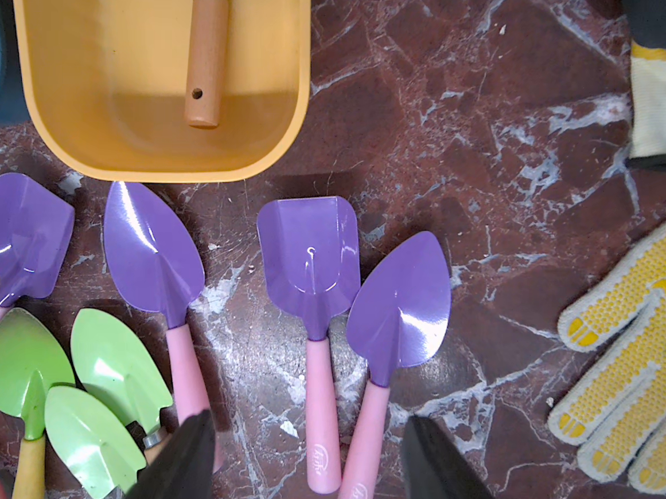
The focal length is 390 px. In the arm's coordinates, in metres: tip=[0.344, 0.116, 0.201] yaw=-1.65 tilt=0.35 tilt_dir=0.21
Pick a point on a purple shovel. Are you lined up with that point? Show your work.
Purple shovel: at (305, 229)
Spot straight below the gripper: (335, 252)
Error right in the image ~ -0.020 m
Error up in the image ~ 0.015 m
Image right, in the arm's axes = (cos(yaw), sin(yaw)) = (cos(-1.65), sin(-1.65)) = (-0.079, -0.997)
Image up, in the arm's axes = (-sin(yaw), cos(yaw)) = (0.997, -0.079)
Move = error right * image right + error up * image up = -0.020 * (-0.079, -0.997) + 0.015 * (0.997, -0.079) = (0.017, 0.019) m
Goal = tip + move = (0.344, 0.116) + (0.017, 0.019) = (0.361, 0.135) m
Distance to move = sqrt(0.017**2 + 0.019**2) = 0.025 m
Lined up (within 0.02 m)? 0.025 >= 0.02, so no
